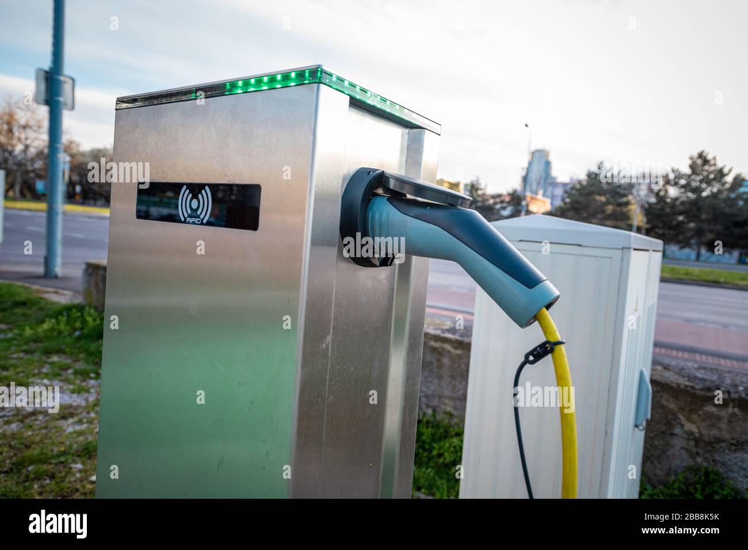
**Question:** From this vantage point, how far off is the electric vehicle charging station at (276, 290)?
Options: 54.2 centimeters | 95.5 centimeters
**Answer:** 95.5 centimeters

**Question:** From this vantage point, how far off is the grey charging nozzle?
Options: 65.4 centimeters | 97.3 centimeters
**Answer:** 97.3 centimeters

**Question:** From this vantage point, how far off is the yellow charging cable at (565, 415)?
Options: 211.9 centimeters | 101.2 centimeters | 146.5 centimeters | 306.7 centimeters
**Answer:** 101.2 centimeters

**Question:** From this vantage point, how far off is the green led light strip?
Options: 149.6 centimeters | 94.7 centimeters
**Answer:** 94.7 centimeters

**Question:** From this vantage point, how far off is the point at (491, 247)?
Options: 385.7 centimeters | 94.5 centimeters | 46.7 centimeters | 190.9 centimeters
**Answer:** 94.5 centimeters

